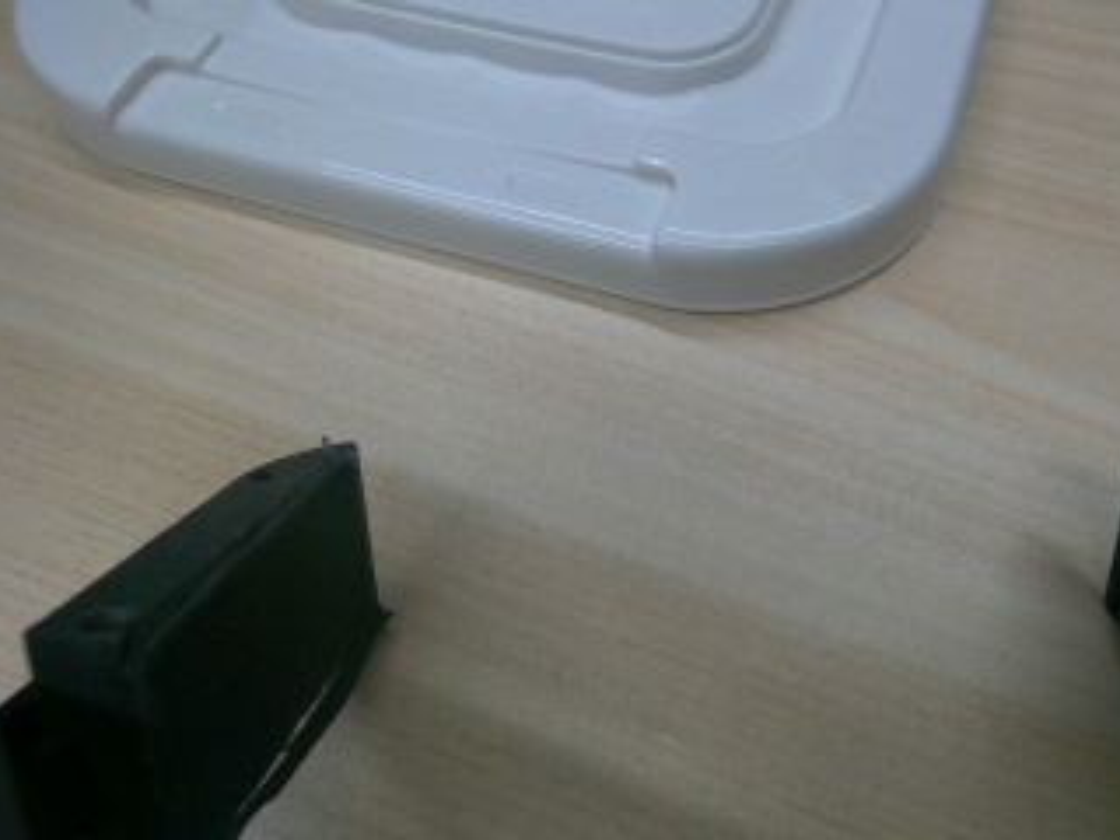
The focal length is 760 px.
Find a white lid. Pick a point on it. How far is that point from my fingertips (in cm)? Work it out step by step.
Where the fingertips would meet: pixel (730, 463), depth ≈ 11.2 cm
White lid: pixel (680, 152), depth ≈ 11.6 cm
Ahead = object depth - fingertip depth = 11.6 - 11.2 = 0.4 cm
Right of the fingertips ≈ -0.7 cm
Down from the fingertips ≈ -4.7 cm
Distance = √(ahead² + right² + down²) = √(0.4² + (-0.7)² + (-4.7)²) = 4.8 cm
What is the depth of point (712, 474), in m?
0.105
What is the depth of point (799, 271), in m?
0.112
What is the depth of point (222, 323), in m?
0.117
